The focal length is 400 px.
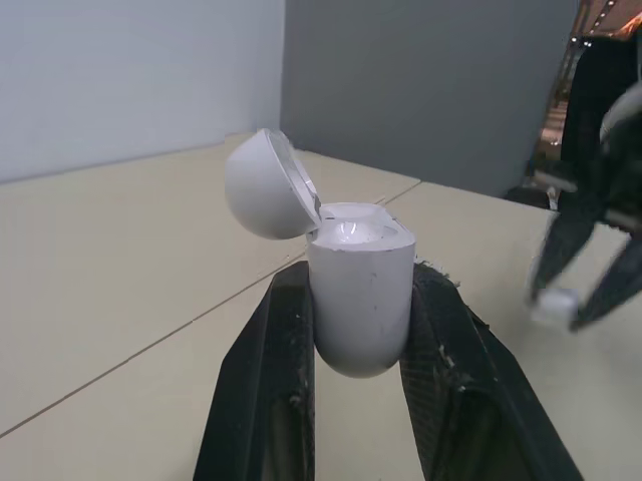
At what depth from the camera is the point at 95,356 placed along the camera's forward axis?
0.782 feet

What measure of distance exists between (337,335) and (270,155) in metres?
0.035

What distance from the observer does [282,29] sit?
80.5 centimetres

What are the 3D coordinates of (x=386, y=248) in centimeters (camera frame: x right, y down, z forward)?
(1.1, 0.1, 7.0)

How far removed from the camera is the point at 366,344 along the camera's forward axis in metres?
0.073

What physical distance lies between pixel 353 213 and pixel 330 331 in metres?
0.023

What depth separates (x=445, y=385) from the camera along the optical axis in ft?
0.200

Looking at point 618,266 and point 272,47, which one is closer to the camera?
point 618,266

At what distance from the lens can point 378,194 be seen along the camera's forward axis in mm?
577

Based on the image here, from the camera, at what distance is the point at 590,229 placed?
163 millimetres

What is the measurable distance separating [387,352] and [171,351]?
209mm

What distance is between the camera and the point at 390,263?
70 mm

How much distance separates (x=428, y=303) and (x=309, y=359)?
0.024 metres

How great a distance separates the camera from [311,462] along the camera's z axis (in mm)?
64

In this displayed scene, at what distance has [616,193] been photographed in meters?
0.158

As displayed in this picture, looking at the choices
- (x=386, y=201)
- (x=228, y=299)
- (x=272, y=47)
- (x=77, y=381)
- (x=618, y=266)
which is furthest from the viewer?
(x=272, y=47)

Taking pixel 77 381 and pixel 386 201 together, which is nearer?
pixel 77 381

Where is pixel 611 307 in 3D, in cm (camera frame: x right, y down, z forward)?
(10.9, 2.5, 14.8)

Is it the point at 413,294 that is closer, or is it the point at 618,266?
the point at 413,294

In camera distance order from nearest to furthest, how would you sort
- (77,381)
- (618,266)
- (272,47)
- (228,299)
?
1. (618,266)
2. (77,381)
3. (228,299)
4. (272,47)

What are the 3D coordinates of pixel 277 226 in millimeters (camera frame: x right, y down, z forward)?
(-9, -3, 76)

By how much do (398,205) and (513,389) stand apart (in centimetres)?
48.5
